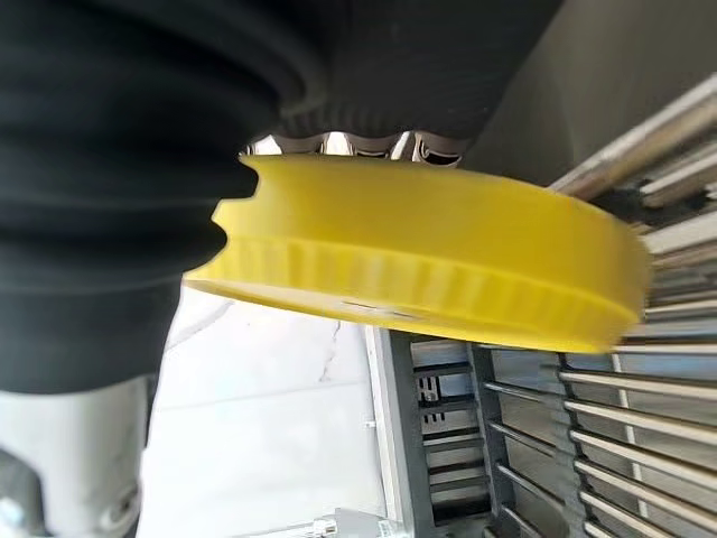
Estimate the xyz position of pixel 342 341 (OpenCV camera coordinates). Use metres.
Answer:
(0.000, 0.069, 0.459)

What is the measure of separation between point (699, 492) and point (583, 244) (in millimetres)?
131

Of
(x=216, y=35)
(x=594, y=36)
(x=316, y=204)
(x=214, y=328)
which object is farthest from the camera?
(x=214, y=328)

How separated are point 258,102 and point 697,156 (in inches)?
5.05

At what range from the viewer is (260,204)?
8.7cm

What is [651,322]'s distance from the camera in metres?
0.148

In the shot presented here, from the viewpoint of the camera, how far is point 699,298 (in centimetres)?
12.7

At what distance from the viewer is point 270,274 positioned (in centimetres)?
8.8

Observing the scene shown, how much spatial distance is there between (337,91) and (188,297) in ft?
1.431

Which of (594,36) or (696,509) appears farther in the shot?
(696,509)

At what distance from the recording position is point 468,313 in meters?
0.086

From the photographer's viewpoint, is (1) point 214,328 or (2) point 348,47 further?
(1) point 214,328

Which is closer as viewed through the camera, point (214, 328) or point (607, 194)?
point (607, 194)

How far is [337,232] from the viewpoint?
0.260ft

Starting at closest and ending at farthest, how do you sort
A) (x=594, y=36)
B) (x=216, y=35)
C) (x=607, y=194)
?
1. (x=216, y=35)
2. (x=594, y=36)
3. (x=607, y=194)

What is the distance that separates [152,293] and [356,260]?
42mm

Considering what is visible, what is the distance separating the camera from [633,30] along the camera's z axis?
0.096 meters

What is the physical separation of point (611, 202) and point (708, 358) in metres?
0.069

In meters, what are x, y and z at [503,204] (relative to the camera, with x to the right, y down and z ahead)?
(0.039, -0.020, 0.084)

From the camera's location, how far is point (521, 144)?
0.152m

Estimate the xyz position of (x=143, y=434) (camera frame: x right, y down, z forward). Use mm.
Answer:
(-38, 28, 67)

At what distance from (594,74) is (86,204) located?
144mm

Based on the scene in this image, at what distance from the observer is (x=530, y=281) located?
81mm
